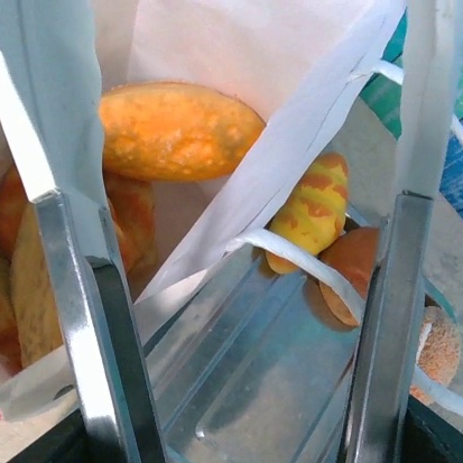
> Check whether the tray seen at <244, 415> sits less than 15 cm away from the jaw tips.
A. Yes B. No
B.
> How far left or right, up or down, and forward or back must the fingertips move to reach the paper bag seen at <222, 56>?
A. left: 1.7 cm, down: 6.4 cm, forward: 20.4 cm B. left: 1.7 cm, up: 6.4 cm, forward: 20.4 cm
B.
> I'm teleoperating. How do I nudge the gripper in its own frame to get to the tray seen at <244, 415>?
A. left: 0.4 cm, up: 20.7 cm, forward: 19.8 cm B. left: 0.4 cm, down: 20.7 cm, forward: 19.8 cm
B.
